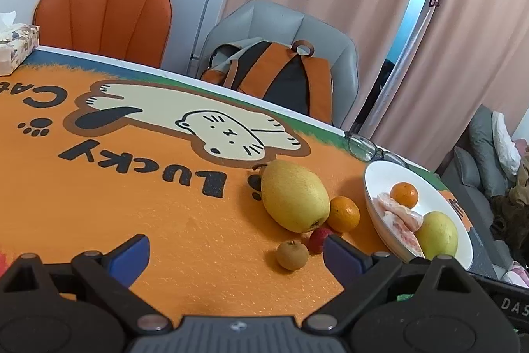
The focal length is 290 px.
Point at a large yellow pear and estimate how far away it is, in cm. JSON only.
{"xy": [295, 196], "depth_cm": 25.3}
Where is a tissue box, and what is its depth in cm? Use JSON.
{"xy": [18, 48], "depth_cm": 33.7}
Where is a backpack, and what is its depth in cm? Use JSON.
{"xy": [269, 71], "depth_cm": 72.4}
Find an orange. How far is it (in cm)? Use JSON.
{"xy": [403, 192], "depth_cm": 35.0}
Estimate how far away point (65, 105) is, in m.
0.330
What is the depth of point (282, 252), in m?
0.239
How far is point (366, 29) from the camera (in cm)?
133.6
